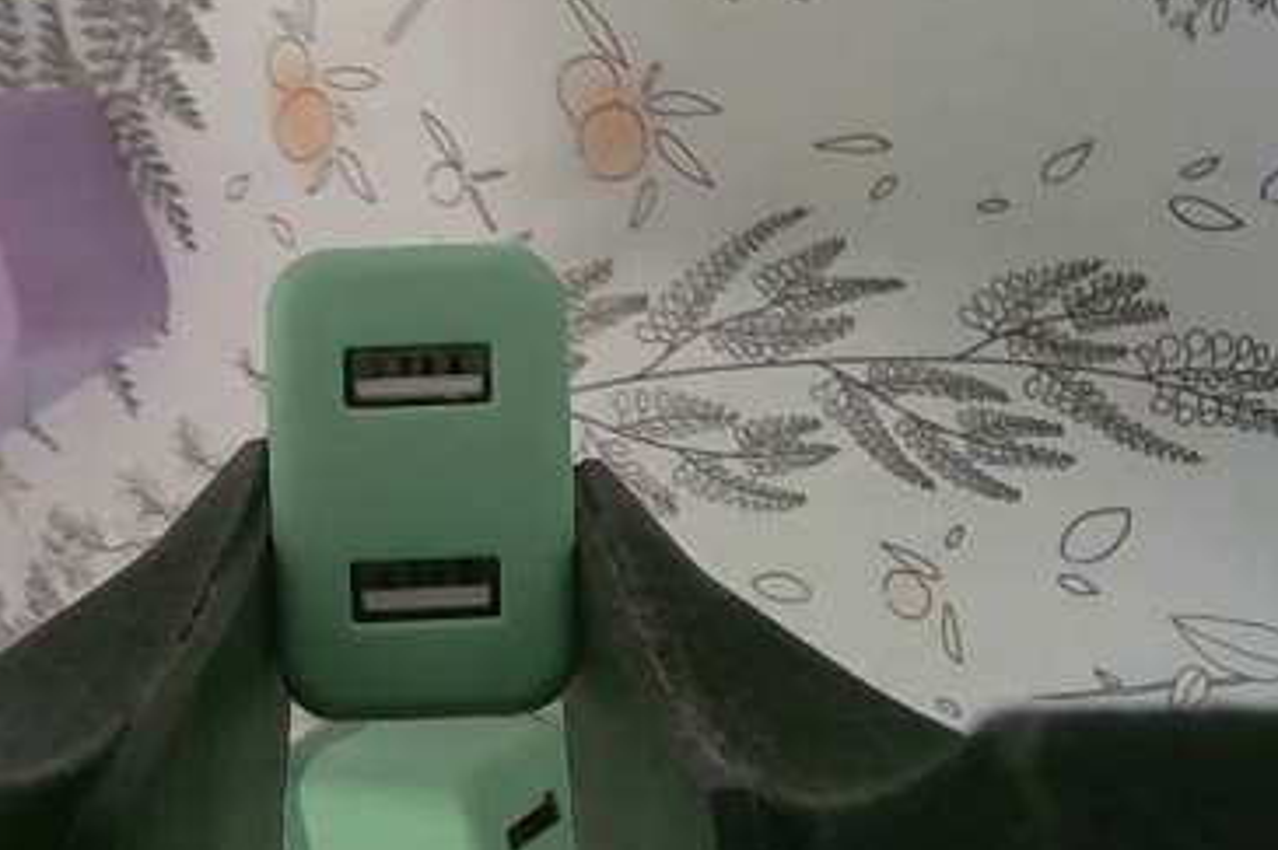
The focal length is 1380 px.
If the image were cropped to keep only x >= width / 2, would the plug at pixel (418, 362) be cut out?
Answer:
yes
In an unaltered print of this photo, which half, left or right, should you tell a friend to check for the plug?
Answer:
left
